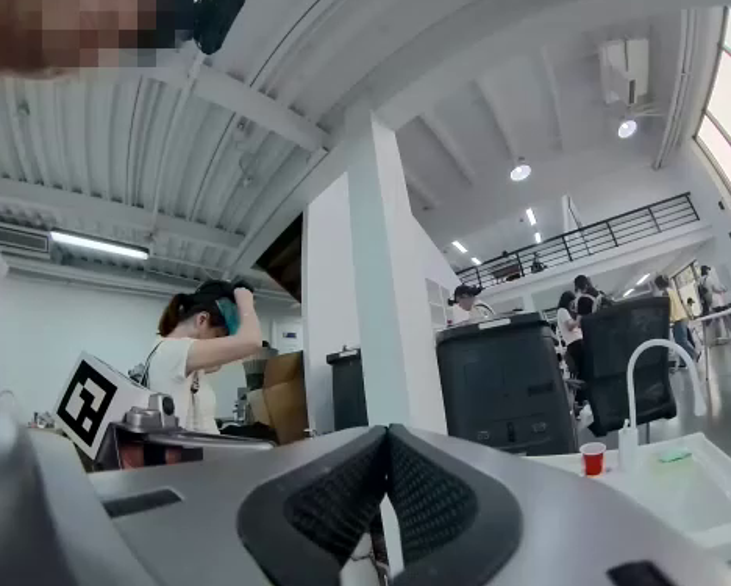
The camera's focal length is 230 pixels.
Camera-wise, the point at (269, 257) or the point at (199, 227), which is closer? -> the point at (199, 227)
Camera-wise, the point at (420, 214) or the point at (580, 136), which is closer? -> the point at (580, 136)
Camera-wise, the point at (427, 282) or the point at (483, 147), which is closer? -> the point at (427, 282)
camera to the point at (547, 266) distance pls -> about 4.9 metres
What is the true 3D distance from the point at (199, 227) to the point at (547, 266)? -> about 6.9 metres
From the point at (420, 214), how far is the point at (580, 136)? -> about 4.8 metres
Quick check: how far is the point at (427, 282) from the point at (269, 257)? -> about 2.0 metres
